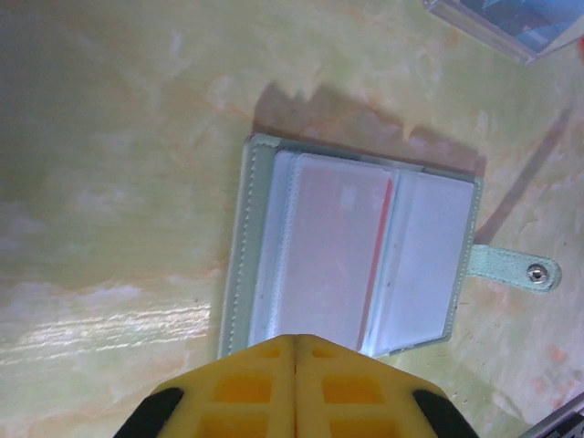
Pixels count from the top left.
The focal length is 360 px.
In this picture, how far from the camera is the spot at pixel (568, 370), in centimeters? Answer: 39.8 centimeters.
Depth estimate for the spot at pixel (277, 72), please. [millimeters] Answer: 133 millimeters.
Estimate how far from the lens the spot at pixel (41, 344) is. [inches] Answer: 4.2 inches.
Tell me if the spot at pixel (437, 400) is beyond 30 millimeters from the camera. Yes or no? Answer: Yes.
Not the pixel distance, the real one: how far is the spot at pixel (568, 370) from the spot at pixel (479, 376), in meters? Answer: 0.210 meters.
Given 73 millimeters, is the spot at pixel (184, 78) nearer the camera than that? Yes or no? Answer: No.
